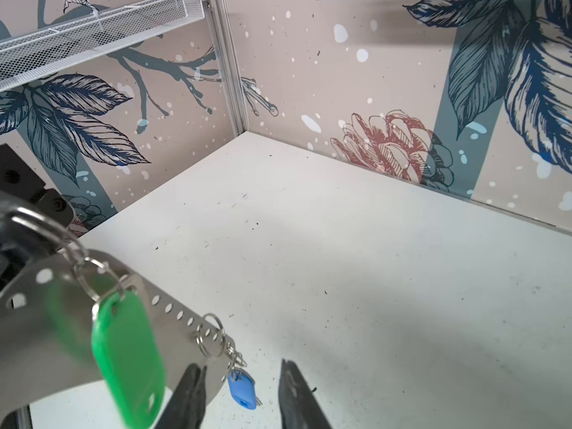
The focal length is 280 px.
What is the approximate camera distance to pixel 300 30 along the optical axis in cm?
62.6

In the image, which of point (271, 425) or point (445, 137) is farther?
point (445, 137)

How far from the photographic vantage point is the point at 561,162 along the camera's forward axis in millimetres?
479

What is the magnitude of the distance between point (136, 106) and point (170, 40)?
17.9cm

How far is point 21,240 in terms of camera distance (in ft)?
0.217

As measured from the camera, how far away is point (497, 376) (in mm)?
349

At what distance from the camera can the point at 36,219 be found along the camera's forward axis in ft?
0.229

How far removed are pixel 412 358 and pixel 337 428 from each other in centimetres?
12.0

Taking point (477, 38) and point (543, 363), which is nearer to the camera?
point (543, 363)

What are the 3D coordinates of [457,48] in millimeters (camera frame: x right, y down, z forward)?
(259, -241, 484)

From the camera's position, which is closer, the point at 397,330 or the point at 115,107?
the point at 397,330

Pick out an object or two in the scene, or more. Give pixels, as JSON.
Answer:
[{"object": "blue tag", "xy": [242, 390]}, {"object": "green tag", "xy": [128, 359]}]

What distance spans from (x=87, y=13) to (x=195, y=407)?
74.3 cm

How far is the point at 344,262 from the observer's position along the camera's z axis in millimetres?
478

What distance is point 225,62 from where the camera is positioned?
793 millimetres

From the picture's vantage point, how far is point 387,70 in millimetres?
564

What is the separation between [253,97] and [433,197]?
1.772 feet

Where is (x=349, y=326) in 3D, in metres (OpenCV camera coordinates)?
(0.082, 0.142, 0.400)
